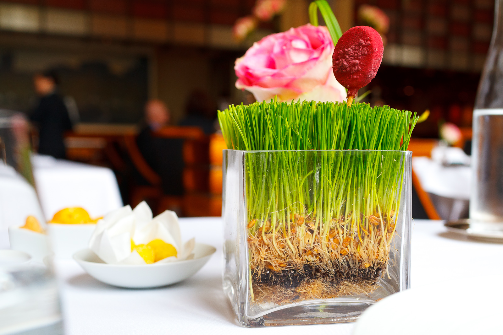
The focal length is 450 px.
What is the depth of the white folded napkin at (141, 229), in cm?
47.0
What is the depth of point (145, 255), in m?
0.449
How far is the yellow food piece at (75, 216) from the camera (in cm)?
60.1
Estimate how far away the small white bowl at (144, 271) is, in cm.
42.1
